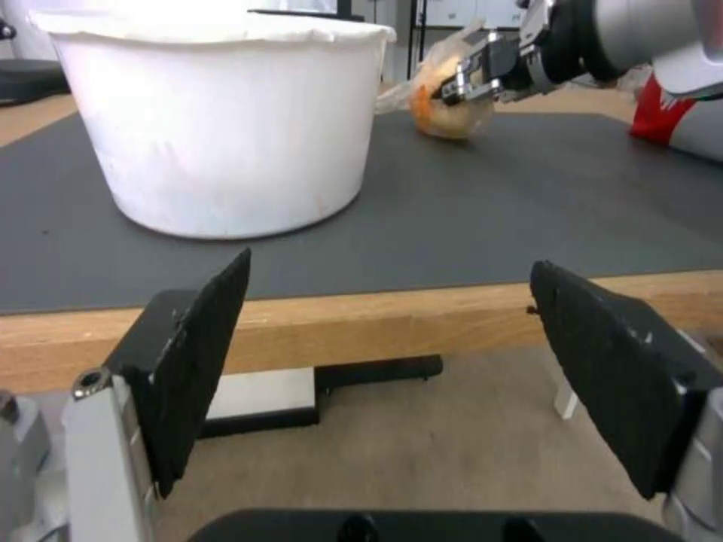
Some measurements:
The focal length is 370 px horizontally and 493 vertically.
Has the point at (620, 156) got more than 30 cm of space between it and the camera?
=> yes
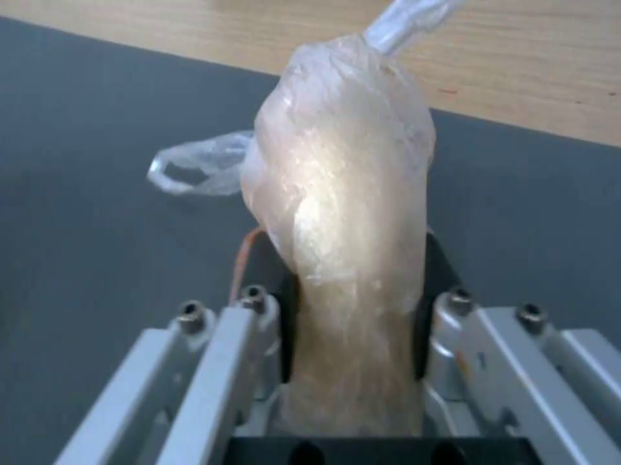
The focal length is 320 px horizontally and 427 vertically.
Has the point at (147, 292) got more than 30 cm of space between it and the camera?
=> no
